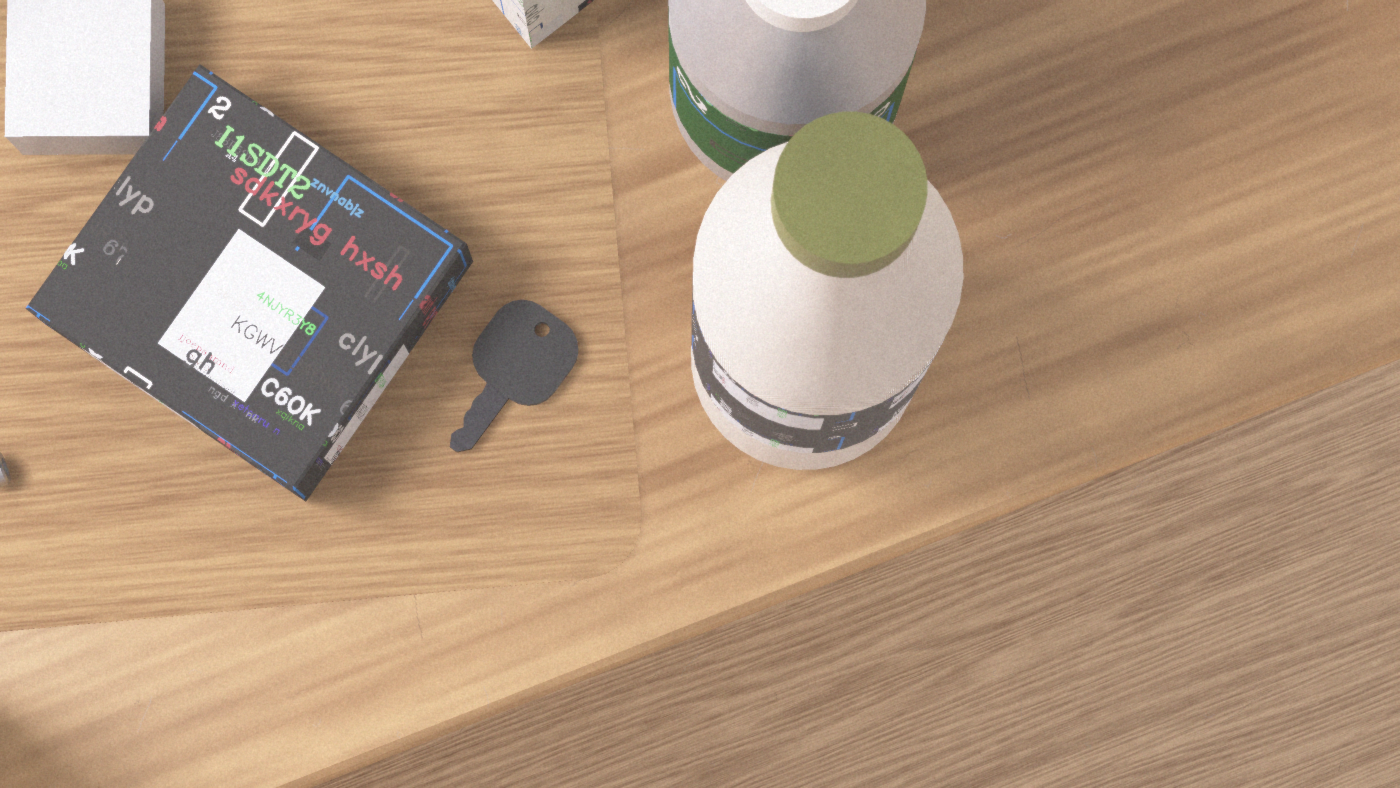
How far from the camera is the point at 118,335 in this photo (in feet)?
2.730

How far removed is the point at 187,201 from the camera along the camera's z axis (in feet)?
2.746

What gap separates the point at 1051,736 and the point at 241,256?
0.946 meters

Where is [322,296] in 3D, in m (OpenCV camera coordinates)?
(-0.096, -0.025, 0.834)

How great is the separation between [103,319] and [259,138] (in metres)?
0.061

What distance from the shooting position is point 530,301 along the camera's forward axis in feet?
2.822

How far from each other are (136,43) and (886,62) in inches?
8.04

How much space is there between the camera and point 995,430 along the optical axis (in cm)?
86.0

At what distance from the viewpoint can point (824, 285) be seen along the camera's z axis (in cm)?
66.1

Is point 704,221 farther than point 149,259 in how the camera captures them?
No

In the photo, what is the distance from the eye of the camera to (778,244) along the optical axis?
0.658m

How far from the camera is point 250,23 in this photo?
0.873 meters

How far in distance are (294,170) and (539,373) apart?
3.27 inches

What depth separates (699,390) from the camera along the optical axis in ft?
2.775

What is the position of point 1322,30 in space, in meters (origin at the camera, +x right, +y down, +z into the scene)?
(0.166, -0.097, 0.875)

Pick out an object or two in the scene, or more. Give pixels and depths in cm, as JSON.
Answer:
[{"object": "key", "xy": [516, 365], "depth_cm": 85.8}, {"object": "block", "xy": [83, 75], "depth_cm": 84.6}]

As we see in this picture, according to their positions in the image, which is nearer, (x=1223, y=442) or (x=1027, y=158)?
(x=1027, y=158)

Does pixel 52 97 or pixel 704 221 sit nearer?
pixel 704 221
